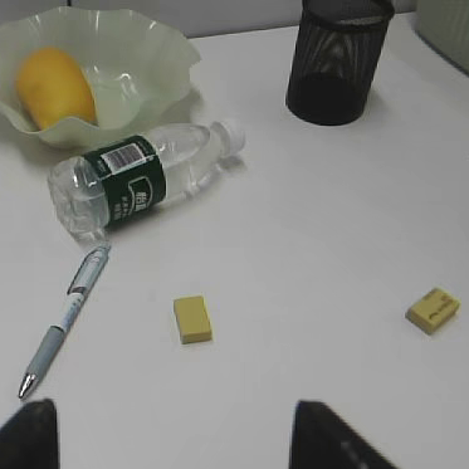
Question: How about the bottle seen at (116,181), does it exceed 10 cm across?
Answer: No

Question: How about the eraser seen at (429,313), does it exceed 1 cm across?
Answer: Yes

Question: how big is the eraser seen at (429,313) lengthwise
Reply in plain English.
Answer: 3.3 cm end to end.

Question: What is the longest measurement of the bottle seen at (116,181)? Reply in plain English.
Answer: 17.4 cm, roughly.

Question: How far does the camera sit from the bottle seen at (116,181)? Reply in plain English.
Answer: I'd say 46.8 cm.

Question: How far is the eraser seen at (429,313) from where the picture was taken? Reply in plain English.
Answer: 43.3 cm from the camera.

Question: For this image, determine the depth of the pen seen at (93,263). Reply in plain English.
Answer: Somewhere near 47.1 cm.

